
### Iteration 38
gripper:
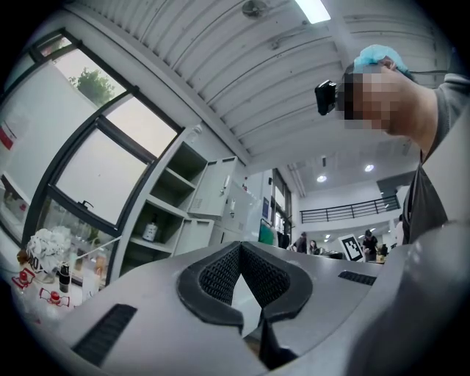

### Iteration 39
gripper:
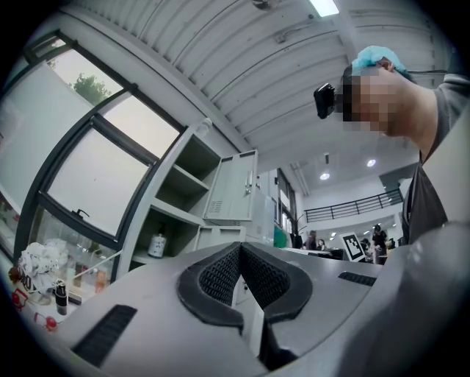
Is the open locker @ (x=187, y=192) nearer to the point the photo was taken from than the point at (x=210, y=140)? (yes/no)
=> Yes.
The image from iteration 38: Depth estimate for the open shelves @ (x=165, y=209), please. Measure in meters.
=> 0.54
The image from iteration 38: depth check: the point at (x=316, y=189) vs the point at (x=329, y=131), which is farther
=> point at (x=316, y=189)
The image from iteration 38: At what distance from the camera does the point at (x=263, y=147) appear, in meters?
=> 1.87
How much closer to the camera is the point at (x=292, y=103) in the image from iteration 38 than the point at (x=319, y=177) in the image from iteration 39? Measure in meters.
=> 3.51
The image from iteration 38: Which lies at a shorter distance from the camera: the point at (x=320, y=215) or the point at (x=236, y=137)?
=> point at (x=236, y=137)
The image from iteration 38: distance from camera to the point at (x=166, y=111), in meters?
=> 1.23
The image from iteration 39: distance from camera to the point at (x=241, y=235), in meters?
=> 0.36
